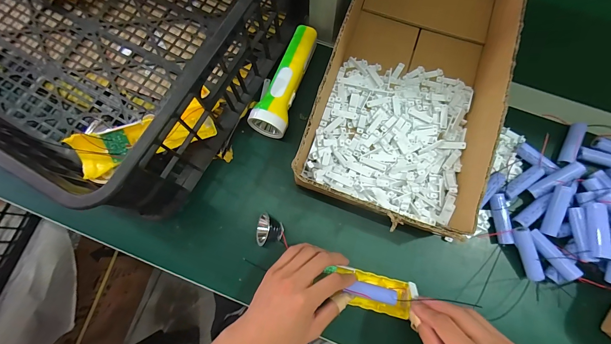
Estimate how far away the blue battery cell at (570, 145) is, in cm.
39.9
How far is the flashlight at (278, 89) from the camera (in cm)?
40.7
